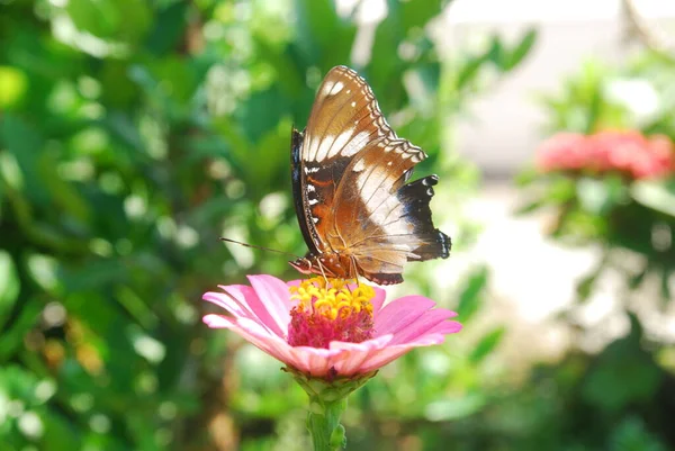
Along its longest axis, the butterfly seen at [360, 188] measures five centimetres.
Measured from the camera, the butterfly seen at [360, 188] is twenty-eight centimetres away.
